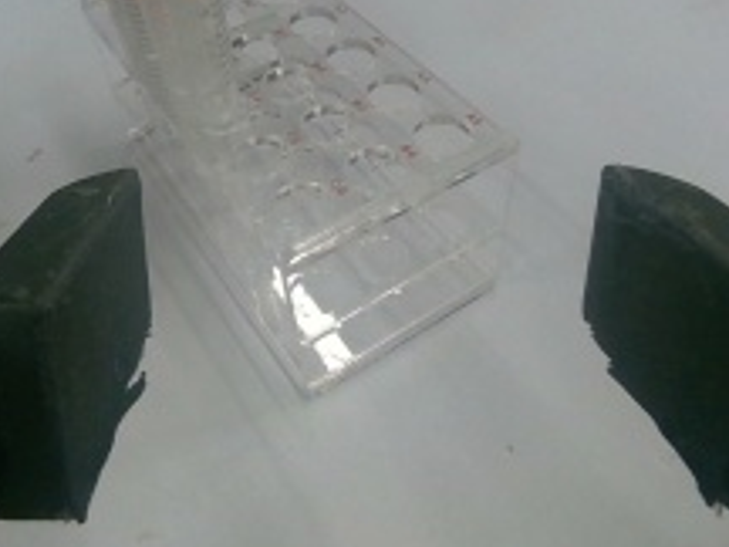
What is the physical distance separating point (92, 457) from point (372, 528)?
152mm

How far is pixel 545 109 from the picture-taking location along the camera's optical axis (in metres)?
0.325

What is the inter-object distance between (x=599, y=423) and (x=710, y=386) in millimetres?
163

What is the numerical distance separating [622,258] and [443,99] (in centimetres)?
14.1

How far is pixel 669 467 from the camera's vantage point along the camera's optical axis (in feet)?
0.747

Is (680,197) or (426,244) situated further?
(426,244)

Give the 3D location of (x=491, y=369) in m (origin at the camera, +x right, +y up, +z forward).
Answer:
(0.041, -0.031, 0.248)

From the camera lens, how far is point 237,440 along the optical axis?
235mm

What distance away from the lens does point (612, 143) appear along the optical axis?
311mm

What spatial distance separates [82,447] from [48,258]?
0.020 meters

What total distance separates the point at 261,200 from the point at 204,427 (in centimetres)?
8.2

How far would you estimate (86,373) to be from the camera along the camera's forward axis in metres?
0.077

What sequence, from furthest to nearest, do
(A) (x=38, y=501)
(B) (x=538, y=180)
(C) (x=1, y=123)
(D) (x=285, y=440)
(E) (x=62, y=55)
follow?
(E) (x=62, y=55), (C) (x=1, y=123), (B) (x=538, y=180), (D) (x=285, y=440), (A) (x=38, y=501)

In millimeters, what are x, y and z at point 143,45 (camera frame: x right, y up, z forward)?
(-77, 79, 245)

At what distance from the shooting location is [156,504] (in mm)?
223

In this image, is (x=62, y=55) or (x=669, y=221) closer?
(x=669, y=221)

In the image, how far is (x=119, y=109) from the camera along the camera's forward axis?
1.090 feet

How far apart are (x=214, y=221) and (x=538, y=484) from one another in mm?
147

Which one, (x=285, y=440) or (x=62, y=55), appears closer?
(x=285, y=440)

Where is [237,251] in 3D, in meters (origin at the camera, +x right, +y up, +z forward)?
(-0.047, 0.008, 0.267)

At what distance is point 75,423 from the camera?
7.5 centimetres

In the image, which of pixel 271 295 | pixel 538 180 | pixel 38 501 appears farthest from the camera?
pixel 538 180

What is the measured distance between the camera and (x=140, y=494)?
0.736 feet
